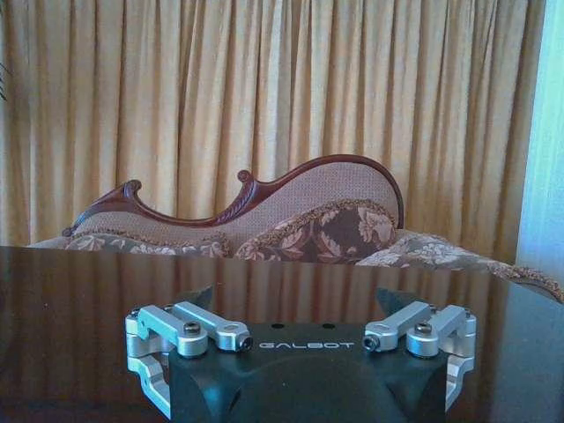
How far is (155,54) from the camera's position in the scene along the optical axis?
2.17 meters

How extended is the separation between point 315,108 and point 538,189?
51.88 inches

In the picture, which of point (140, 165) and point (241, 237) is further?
point (140, 165)

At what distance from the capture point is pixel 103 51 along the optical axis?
2.15 m

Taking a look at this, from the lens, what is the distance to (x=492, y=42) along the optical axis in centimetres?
222.2

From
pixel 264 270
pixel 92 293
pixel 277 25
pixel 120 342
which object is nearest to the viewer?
pixel 120 342

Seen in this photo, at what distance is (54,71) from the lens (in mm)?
2150

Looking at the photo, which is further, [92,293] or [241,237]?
[241,237]

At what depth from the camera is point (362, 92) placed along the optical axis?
2236mm

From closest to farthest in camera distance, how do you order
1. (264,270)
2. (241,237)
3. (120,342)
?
1. (120,342)
2. (264,270)
3. (241,237)

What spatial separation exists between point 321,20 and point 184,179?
1333 mm

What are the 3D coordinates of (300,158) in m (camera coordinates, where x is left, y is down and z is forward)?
(-0.143, -0.362, 2.249)

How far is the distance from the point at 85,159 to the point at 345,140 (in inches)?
66.53

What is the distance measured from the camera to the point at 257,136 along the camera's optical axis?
220.8 centimetres

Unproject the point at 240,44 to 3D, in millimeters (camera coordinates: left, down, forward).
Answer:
(240, -1070, 2170)

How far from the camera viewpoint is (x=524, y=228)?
6.079ft

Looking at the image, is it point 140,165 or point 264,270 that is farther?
point 140,165

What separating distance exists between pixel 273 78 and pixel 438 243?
56.58 inches

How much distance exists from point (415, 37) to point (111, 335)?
248.8cm

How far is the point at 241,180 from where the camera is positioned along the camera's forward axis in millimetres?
1736

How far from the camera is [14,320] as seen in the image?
1.000 ft

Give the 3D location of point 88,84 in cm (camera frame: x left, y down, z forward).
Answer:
(120.0, -82.1, 216.6)

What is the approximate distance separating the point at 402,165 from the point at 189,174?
1389 millimetres
